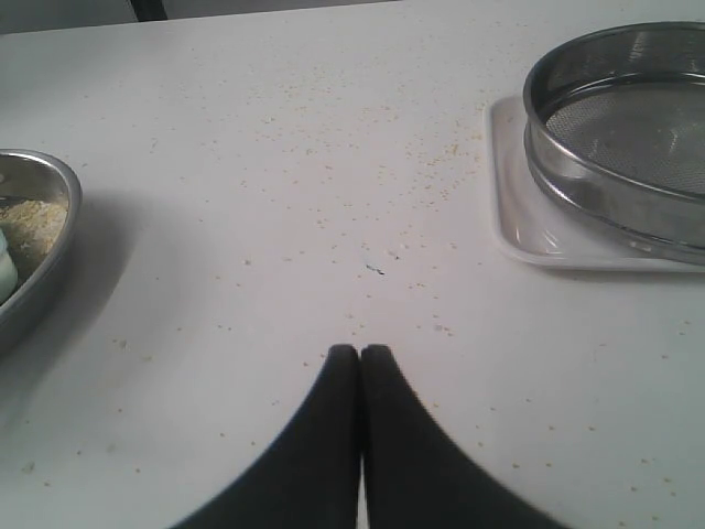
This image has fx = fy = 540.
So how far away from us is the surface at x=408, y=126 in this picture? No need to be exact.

About 45 cm

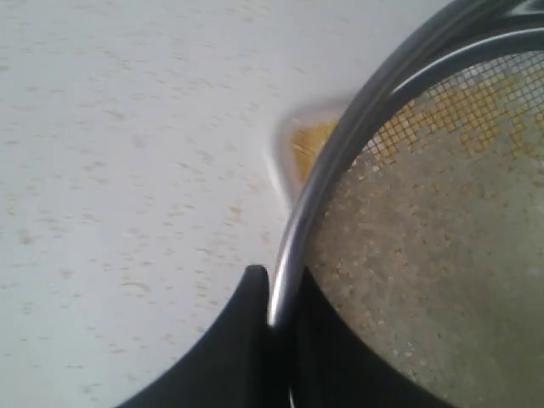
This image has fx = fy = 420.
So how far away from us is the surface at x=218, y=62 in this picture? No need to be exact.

About 26 cm

